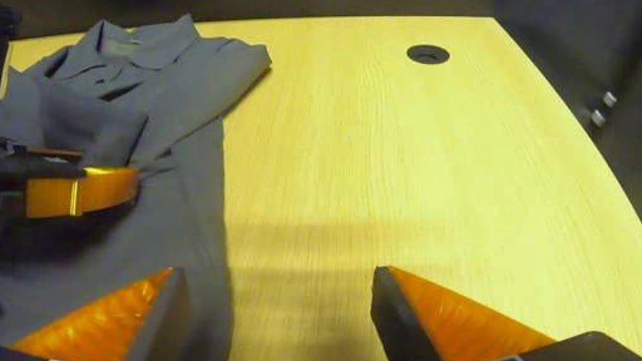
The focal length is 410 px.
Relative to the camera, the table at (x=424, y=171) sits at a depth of 310mm.
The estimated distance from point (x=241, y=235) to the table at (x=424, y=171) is 149mm.
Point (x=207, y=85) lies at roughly 373mm from the camera.
